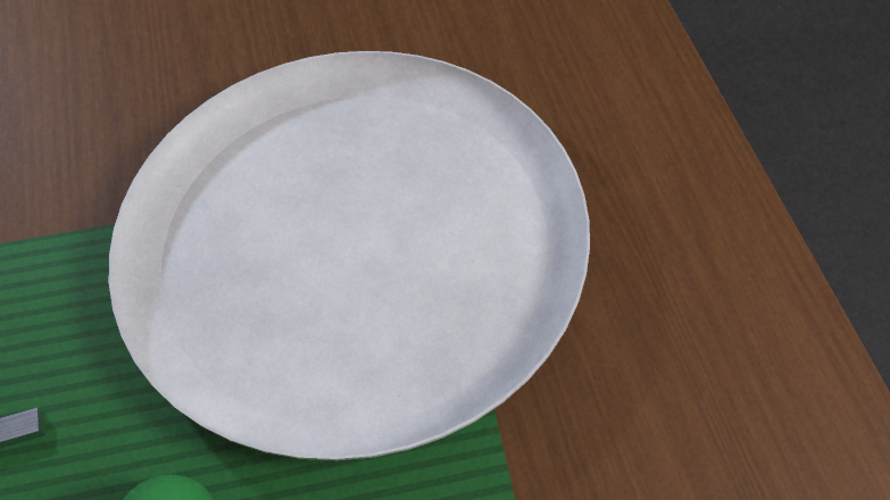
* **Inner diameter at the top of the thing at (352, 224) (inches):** 9
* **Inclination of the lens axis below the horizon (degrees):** 59
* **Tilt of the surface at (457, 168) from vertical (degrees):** 90
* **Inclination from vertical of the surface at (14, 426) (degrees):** 90
